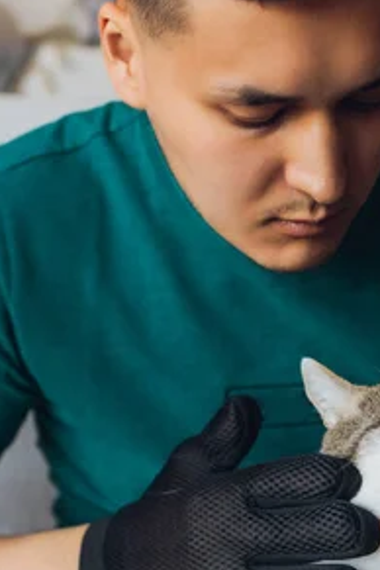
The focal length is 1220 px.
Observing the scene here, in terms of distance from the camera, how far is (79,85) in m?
1.88

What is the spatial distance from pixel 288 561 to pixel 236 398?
12 centimetres

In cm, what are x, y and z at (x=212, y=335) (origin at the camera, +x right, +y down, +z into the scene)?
(2, 4, 97)

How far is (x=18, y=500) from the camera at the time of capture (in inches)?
49.7

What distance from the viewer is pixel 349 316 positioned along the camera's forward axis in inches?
39.0

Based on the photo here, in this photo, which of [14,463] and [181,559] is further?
[14,463]

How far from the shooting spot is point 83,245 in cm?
100

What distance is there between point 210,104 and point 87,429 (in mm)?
332

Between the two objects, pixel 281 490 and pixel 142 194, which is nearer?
pixel 281 490

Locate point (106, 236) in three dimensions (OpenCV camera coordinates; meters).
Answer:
(-0.07, -0.04, 1.01)

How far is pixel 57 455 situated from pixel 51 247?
20 centimetres

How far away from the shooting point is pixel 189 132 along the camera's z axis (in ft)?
2.74

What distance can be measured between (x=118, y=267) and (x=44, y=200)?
81 millimetres

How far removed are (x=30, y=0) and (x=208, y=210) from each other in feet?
7.28

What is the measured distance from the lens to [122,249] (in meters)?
1.00

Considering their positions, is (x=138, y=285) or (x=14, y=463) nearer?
(x=138, y=285)

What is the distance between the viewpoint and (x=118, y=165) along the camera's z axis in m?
1.01

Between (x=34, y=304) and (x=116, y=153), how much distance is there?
0.15m

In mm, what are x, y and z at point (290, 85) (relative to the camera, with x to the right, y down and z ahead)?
(64, -127, 774)

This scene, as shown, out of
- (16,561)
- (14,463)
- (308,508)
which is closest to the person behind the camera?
(308,508)

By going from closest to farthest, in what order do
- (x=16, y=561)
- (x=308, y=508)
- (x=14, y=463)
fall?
1. (x=308, y=508)
2. (x=16, y=561)
3. (x=14, y=463)

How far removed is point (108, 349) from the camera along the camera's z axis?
0.99 m

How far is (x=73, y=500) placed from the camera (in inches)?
42.6
